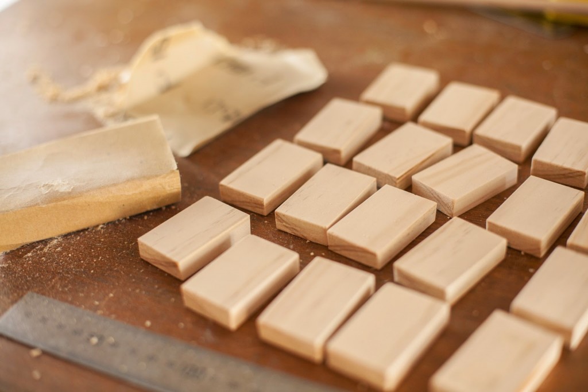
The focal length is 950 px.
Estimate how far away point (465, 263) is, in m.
0.400
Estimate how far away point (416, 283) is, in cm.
39.8
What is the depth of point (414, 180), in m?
0.453
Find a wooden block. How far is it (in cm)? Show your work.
Location: (240, 280)
Edge pixels: (189, 307), (293, 251)
Span in pixels = sqrt((293 - 189)^2 + (307 - 251)^2) = 118 px
Physical span: about 5.0 cm
Depth = focal length * physical span / span in pixels = 950 * 5.0 / 118 = 40.3 cm
